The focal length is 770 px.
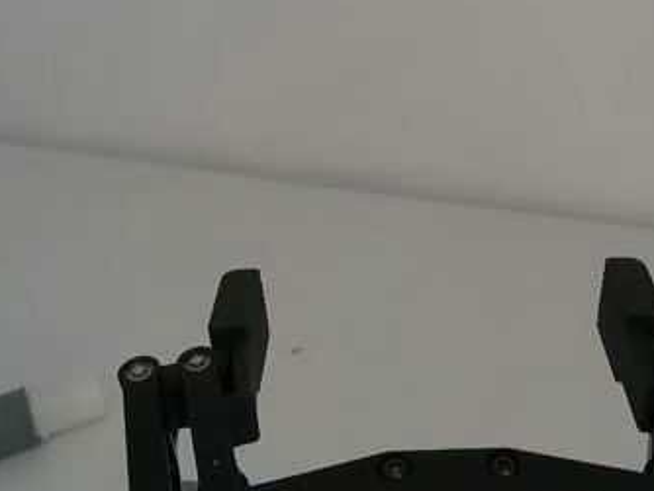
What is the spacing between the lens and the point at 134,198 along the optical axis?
0.47m

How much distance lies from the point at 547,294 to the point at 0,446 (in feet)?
0.84

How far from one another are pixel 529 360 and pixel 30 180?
1.041 ft

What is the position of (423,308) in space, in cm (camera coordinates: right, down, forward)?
(4.9, 3.1, 38.5)

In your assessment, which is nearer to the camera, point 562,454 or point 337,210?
point 562,454

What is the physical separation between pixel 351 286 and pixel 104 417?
0.13 metres

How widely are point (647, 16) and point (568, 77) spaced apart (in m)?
0.05

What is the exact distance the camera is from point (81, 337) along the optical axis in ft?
1.22

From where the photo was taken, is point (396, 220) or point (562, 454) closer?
point (562, 454)

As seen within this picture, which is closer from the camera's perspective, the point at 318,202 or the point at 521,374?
the point at 521,374

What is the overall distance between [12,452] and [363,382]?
0.14 metres

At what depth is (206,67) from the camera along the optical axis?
1.610ft

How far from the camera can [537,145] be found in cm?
44.8

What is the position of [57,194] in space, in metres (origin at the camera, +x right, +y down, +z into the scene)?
(-0.158, -0.031, 0.471)

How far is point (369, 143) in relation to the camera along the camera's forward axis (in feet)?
1.59

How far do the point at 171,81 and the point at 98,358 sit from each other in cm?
21.4

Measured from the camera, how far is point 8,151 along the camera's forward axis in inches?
20.32

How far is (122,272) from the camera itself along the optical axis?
1.343 feet

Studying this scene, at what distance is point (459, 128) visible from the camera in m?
0.46

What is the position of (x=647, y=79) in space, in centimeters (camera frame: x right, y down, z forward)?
(17.6, -9.1, 40.3)

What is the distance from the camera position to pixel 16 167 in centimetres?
50.0
